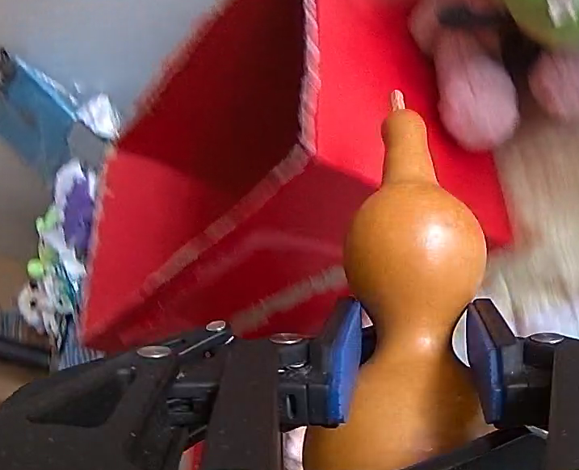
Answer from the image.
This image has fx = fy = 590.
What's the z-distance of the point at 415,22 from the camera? 30.9 centimeters
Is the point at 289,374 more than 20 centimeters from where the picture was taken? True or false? False
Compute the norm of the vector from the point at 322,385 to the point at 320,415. 0.6 centimeters
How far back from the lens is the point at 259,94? 46.0 centimeters
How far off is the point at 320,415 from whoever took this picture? 9.8 centimeters
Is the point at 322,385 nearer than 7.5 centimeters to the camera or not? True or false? False
